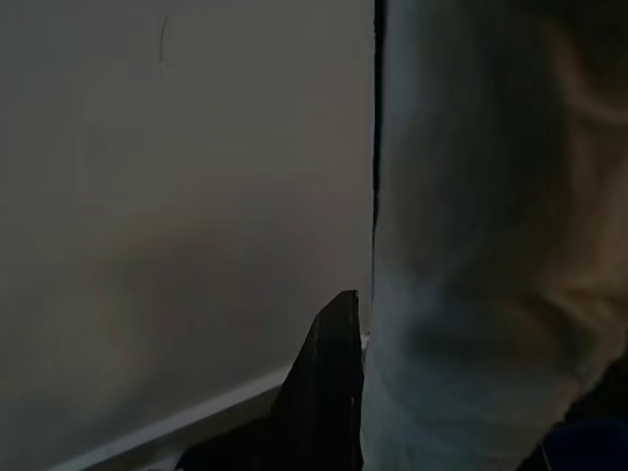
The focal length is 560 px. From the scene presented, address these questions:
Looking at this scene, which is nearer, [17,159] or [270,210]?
[17,159]

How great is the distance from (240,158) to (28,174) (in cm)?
14.6

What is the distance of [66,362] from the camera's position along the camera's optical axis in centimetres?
56.7

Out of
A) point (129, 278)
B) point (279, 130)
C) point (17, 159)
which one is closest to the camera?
point (17, 159)

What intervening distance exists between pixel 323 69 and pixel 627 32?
0.322 meters

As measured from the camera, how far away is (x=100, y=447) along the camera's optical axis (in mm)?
761

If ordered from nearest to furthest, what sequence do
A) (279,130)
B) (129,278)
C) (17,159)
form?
(17,159) → (279,130) → (129,278)

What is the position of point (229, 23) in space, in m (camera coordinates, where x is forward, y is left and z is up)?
(0.352, 0.051, 0.130)

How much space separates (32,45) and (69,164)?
90 millimetres

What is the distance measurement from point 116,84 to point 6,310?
0.236 metres

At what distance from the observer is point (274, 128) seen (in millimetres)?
432

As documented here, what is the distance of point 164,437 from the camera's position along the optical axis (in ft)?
2.611

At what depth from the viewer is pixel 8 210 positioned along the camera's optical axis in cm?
40.1

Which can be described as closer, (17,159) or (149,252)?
(17,159)

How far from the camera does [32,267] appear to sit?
1.479 feet

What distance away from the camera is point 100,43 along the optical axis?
13.12 inches

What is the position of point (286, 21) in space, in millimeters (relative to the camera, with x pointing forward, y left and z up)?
(365, 17, 137)

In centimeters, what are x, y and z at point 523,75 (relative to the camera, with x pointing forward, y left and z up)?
(10.7, -4.1, 3.1)

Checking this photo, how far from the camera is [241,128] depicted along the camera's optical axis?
420 mm

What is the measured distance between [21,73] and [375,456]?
0.337 m

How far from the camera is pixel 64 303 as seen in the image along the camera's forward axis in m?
0.497

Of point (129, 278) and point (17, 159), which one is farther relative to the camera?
point (129, 278)

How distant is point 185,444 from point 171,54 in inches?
25.89
